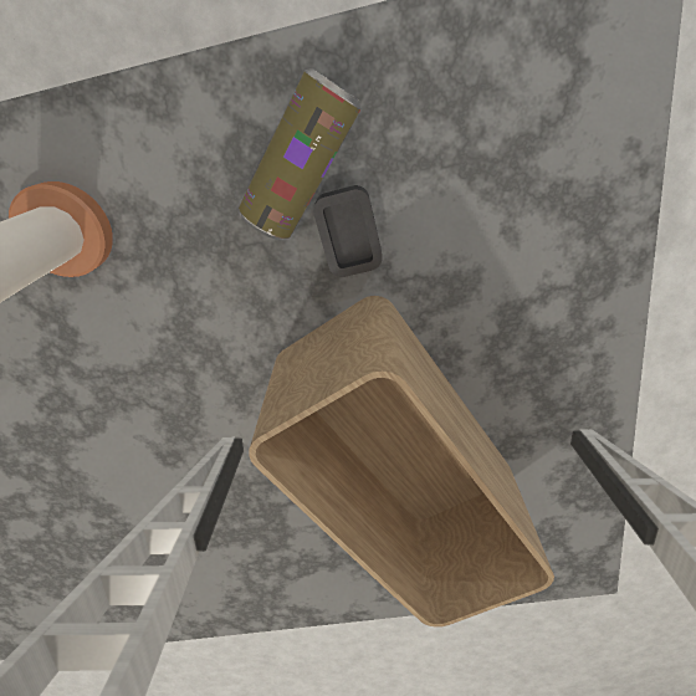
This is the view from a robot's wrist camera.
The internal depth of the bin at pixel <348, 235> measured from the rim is 13 mm.
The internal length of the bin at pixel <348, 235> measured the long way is 61 mm.
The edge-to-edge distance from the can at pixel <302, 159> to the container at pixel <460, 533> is 101 mm.
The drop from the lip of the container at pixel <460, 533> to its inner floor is 146 mm.
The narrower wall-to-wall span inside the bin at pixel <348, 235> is 36 mm.
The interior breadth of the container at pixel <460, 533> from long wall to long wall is 145 mm.
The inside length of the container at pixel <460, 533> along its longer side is 318 mm.
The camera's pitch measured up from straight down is 29°.
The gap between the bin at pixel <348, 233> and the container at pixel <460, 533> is 35 mm.
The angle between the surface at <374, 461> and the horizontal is 1°.
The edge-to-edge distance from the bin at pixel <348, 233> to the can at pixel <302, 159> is 6 mm.
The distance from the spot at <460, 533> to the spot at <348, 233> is 407 mm.
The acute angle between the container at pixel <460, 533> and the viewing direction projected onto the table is 37°.
